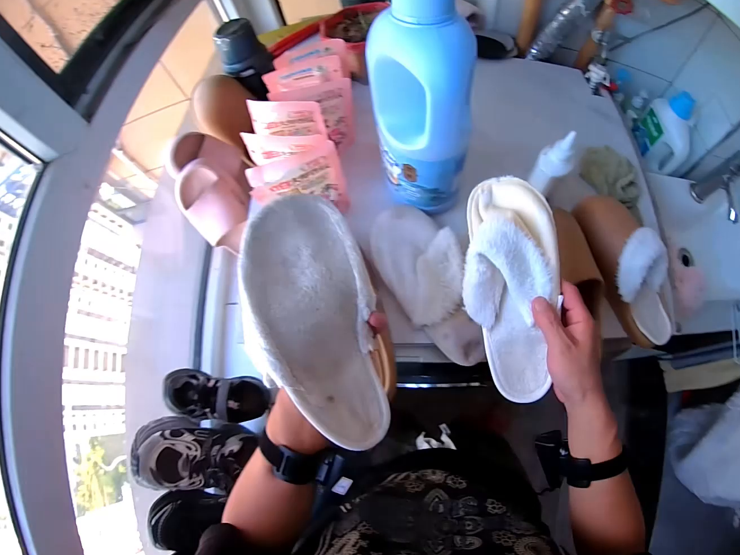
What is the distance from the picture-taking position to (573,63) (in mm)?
583

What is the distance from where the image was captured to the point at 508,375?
1.132 ft

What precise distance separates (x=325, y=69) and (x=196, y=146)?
26.1 cm

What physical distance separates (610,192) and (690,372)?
1.07 meters

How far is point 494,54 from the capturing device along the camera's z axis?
2.010 feet

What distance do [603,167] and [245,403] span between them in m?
0.72

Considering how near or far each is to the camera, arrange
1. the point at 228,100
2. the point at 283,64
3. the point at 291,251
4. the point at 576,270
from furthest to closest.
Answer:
the point at 228,100
the point at 283,64
the point at 576,270
the point at 291,251

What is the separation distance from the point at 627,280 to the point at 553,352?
192 mm

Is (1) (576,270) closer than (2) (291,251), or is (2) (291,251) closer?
(2) (291,251)

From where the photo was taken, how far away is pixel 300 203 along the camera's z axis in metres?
0.30

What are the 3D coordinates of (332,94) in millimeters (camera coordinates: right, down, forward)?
(-53, -249, 418)

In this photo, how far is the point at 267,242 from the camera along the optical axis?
0.28 meters

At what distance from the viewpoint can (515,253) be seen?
31.1cm

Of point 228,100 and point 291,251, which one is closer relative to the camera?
point 291,251

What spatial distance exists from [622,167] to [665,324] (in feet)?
0.89

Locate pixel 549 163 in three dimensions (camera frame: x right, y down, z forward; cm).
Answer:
(22.6, -15.2, 38.4)

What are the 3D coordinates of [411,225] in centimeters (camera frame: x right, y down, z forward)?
(5.6, -7.1, 46.7)

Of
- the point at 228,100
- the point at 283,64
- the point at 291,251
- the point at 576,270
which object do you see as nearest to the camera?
the point at 291,251

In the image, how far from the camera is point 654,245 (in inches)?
13.76

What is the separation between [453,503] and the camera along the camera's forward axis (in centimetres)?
29.3

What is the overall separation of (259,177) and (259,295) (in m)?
0.18

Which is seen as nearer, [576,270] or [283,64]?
[576,270]

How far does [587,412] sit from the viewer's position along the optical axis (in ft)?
0.88
